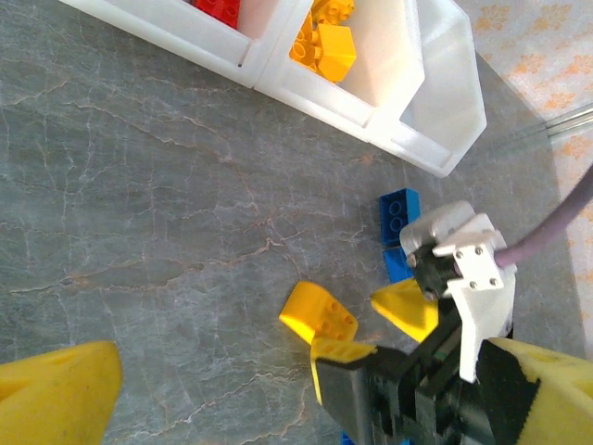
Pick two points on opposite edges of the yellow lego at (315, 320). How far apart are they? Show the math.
Physical span ≈ 3.6 cm
Edges: (302, 337), (334, 299)
Span in pixels = √((334 − 302)² + (337 − 299)²) = 50 px
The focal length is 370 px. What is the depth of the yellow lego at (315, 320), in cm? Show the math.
Depth = focal length × physical span ÷ span in pixels = 370 × 3.6 ÷ 50 = 26.6 cm
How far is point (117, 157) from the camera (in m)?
0.21
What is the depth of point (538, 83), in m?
0.72
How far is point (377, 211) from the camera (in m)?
0.35
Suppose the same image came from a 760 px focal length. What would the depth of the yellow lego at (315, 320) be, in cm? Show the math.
Depth = focal length × physical span ÷ span in pixels = 760 × 3.6 ÷ 50 = 54.7 cm
